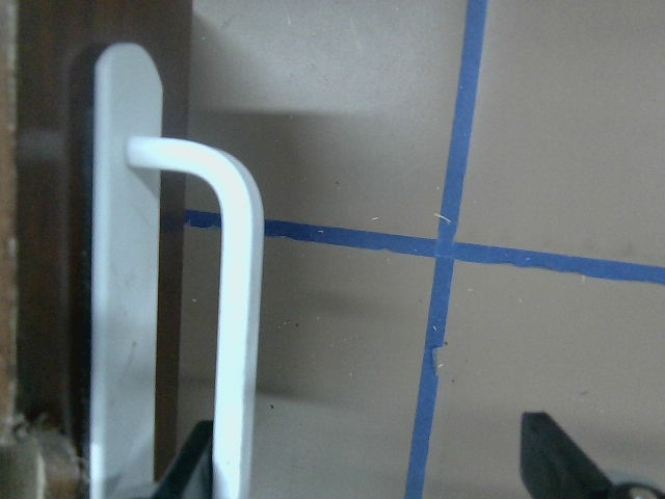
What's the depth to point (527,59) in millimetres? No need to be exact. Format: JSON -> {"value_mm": 245}
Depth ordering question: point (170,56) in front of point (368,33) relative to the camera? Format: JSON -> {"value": true}
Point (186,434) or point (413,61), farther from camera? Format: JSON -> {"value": "point (186,434)"}
